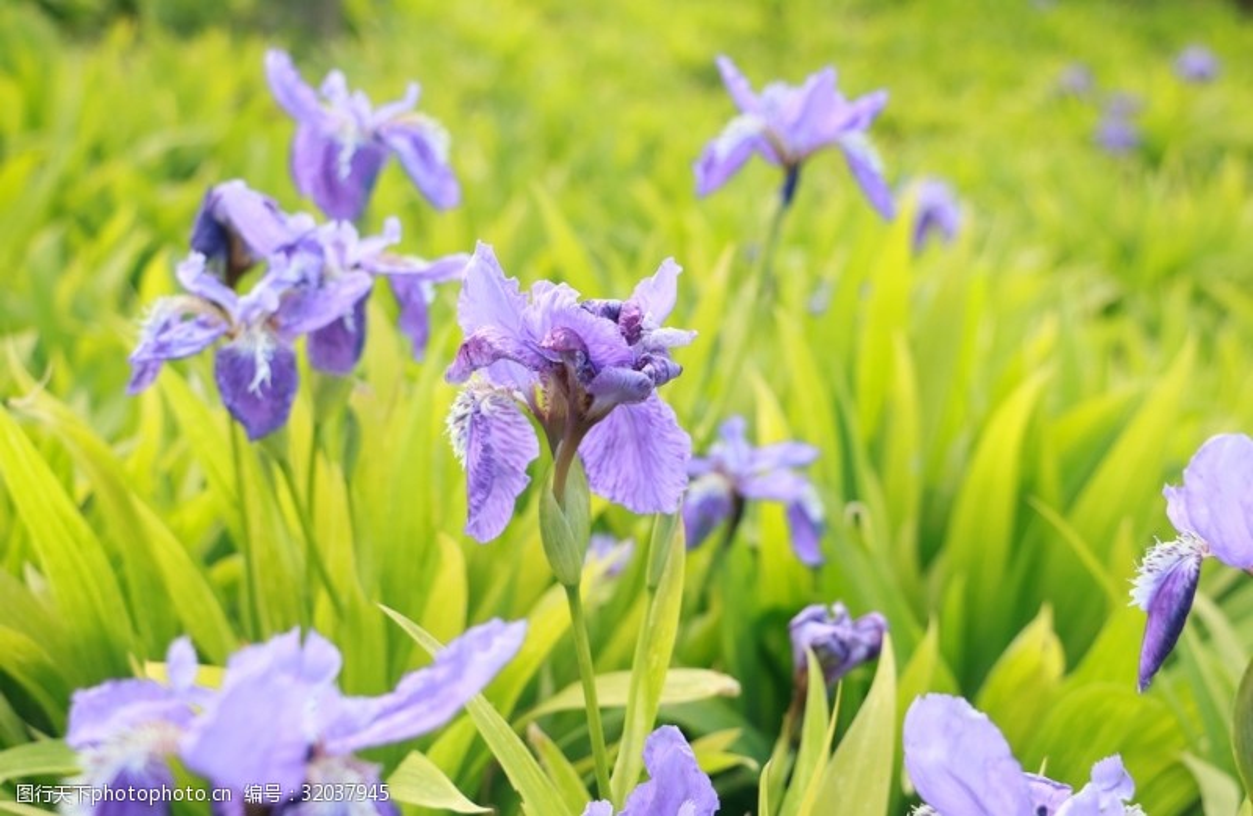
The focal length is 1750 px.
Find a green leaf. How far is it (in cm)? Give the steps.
Pixel: (652, 661)
Edges: (621, 799), (677, 523)
Span in pixels = √((677 - 621)² + (799 - 523)²) = 282 px
Actual span ≈ 9.0 cm
Depth = focal length · actual span / span in pixels = 1750 · 9.0 / 282 = 55.9 cm
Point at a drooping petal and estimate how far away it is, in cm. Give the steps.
Pixel: (426, 691)
Edges: (326, 751), (525, 630)
Span in pixels = √((525 - 326)² + (751 - 630)²) = 233 px
Actual span ≈ 5.6 cm
Depth = focal length · actual span / span in pixels = 1750 · 5.6 / 233 = 42.1 cm
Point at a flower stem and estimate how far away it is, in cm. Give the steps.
Pixel: (589, 689)
Edges: (574, 584), (606, 797)
Span in pixels = √((606 - 574)² + (797 - 584)²) = 215 px
Actual span ≈ 6.3 cm
Depth = focal length · actual span / span in pixels = 1750 · 6.3 / 215 = 51.3 cm
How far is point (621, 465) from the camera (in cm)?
52.5
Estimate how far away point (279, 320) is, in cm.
60.6
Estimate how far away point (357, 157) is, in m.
0.748
